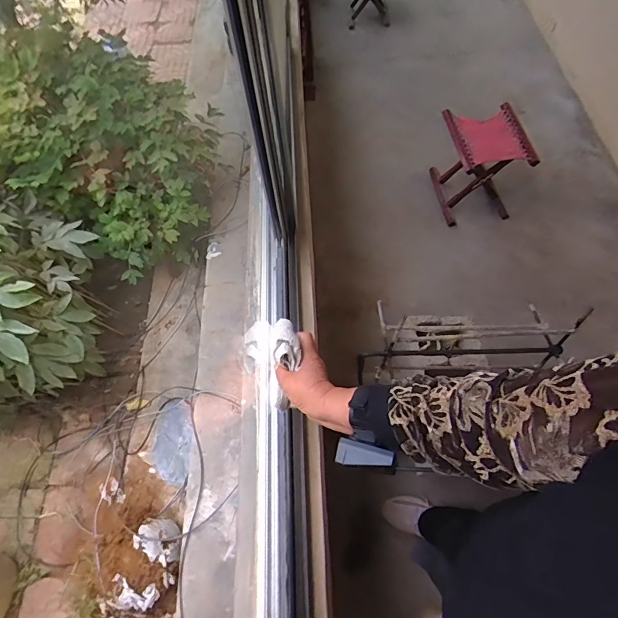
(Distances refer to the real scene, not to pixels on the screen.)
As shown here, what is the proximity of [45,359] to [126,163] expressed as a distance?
0.779 metres

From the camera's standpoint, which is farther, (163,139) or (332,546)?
(163,139)

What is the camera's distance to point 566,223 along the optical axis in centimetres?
154.7

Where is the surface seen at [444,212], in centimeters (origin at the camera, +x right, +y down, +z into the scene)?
(54.1, -38.6, 161.1)

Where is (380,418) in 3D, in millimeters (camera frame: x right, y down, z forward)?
(80, 123, 451)

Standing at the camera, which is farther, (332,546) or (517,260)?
(517,260)

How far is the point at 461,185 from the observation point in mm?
1604

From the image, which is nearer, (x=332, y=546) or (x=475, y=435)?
(x=475, y=435)

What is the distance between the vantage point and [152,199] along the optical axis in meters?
1.659

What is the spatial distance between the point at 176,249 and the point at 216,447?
864mm

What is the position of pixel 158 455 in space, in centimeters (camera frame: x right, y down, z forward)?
(-57.6, 56.3, 154.1)

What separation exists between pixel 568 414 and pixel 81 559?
1678mm

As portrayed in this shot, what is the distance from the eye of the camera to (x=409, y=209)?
1.767 m

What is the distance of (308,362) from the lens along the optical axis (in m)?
0.547

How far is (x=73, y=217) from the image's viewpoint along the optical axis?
69.85 inches

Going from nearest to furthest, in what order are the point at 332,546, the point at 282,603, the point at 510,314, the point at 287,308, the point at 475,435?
the point at 475,435 < the point at 282,603 < the point at 287,308 < the point at 332,546 < the point at 510,314

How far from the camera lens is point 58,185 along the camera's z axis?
5.142 ft

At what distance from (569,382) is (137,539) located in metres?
1.453

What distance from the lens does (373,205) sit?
5.576ft

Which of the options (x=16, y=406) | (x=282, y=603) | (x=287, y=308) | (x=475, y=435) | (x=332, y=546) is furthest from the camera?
(x=16, y=406)

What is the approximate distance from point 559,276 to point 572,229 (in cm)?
20.2

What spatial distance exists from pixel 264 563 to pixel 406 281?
1.136 m

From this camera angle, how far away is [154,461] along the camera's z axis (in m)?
1.537
